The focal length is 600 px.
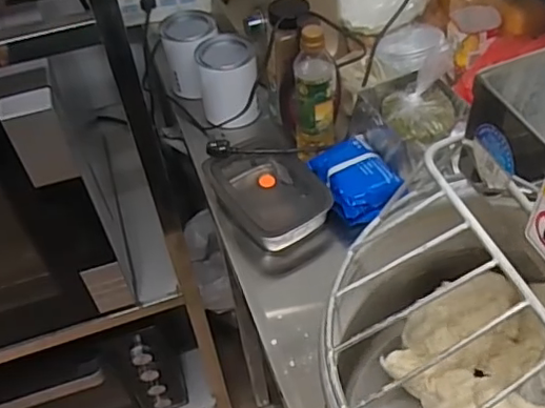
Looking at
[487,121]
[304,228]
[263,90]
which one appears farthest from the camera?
[263,90]

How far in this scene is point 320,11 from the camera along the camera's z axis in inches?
39.85

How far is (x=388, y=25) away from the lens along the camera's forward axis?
39.81 inches

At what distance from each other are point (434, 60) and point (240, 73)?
0.307 metres

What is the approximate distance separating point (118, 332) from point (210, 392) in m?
0.361

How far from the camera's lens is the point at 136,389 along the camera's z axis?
4.119 feet

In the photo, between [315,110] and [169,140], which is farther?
[169,140]

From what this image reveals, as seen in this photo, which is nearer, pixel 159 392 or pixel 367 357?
pixel 367 357

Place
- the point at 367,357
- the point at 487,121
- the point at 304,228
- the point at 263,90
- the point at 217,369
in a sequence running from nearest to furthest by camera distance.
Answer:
the point at 487,121, the point at 367,357, the point at 304,228, the point at 263,90, the point at 217,369

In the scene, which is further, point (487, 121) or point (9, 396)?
point (9, 396)

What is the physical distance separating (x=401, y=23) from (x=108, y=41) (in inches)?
21.55

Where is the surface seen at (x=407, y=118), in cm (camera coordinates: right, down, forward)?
(19.2, -12.2, 84.7)

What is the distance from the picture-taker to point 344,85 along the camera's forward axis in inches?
39.07

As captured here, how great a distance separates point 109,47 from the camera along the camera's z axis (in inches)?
27.23

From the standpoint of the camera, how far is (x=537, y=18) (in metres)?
0.910

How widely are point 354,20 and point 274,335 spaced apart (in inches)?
24.08

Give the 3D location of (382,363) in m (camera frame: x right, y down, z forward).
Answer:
(0.101, 0.147, 0.548)

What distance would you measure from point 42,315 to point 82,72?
510mm

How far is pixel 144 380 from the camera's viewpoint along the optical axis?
1201 mm

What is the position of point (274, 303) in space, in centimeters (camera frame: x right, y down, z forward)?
(0.2, 13.7, 82.2)

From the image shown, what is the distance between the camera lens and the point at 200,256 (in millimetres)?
1326

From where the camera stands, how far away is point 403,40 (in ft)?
3.407

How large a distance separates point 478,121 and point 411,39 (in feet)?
2.356
